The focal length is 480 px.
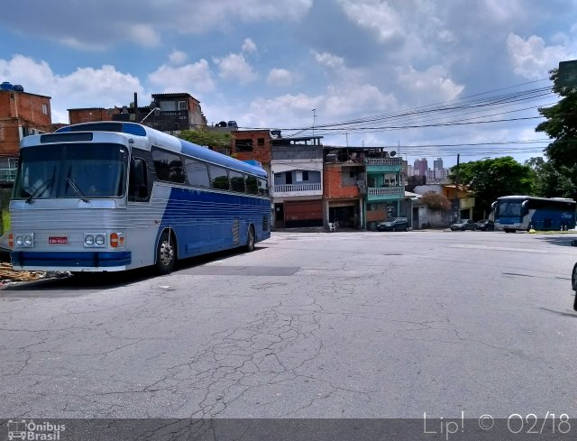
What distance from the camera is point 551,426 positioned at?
12.4ft

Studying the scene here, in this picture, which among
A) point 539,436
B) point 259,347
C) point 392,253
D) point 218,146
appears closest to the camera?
point 539,436

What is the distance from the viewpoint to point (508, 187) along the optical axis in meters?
62.2

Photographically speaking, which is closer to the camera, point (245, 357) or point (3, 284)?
point (245, 357)

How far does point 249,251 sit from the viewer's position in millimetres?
18547

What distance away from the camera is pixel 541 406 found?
4113mm

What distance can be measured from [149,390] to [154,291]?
5084 mm

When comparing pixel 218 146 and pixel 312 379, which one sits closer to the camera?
pixel 312 379

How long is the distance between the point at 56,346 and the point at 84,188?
4616mm

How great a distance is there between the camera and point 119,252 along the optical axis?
9516 millimetres

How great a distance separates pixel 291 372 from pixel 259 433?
1.26 meters

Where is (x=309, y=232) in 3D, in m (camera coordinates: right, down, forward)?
(2.13, 1.18, 48.16)

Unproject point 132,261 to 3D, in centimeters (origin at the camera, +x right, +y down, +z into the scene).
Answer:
(-324, 84, 991)

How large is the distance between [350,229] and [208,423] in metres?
49.8

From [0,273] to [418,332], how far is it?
9.83 metres

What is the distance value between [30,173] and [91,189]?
1.46 metres

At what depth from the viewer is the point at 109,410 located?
155 inches

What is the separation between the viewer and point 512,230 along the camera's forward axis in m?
44.7

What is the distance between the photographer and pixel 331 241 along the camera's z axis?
986 inches

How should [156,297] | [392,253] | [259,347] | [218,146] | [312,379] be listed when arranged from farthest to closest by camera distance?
[218,146]
[392,253]
[156,297]
[259,347]
[312,379]

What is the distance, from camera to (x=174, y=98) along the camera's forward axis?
51156 mm

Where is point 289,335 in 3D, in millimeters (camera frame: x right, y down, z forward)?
(17, 1472, 6105)

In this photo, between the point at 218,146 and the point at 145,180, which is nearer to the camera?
the point at 145,180
